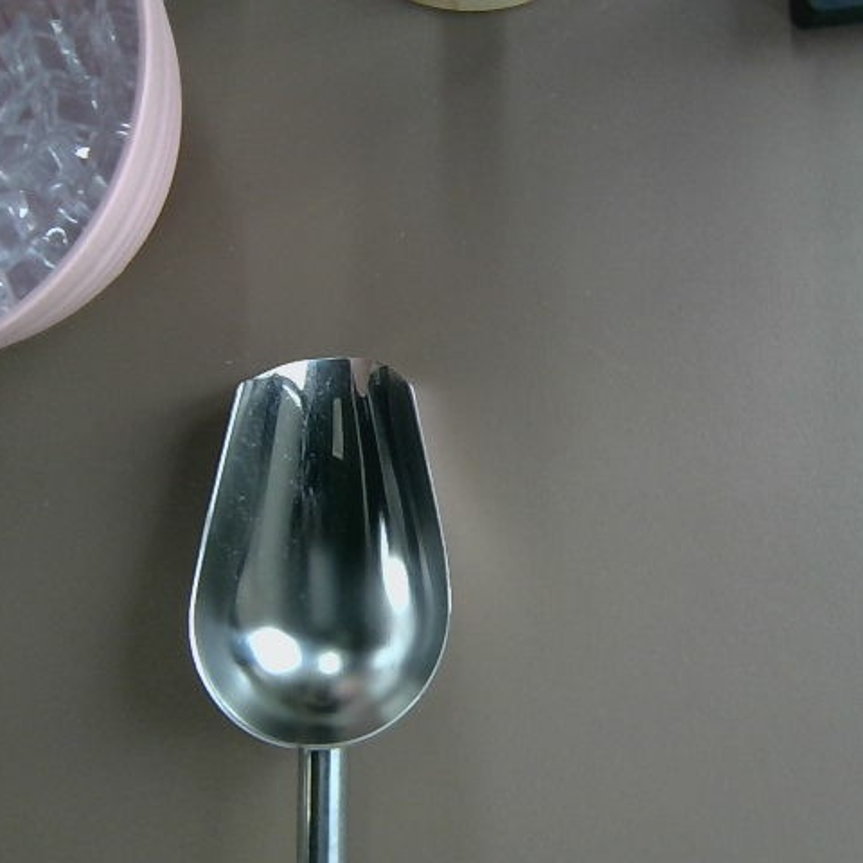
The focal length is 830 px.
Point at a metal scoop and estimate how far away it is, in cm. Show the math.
Position in the image: (322, 601)
Edges: (195, 585), (446, 632)
Size in the image = √((446 - 195)² + (632 - 585)²) = 255 px
Physical size ≈ 9.8 cm
Depth = focal length · physical size / size in the image = 830 · 9.8 / 255 = 31.9 cm
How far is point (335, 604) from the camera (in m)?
0.32
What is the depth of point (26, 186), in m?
0.29
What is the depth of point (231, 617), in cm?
31.9
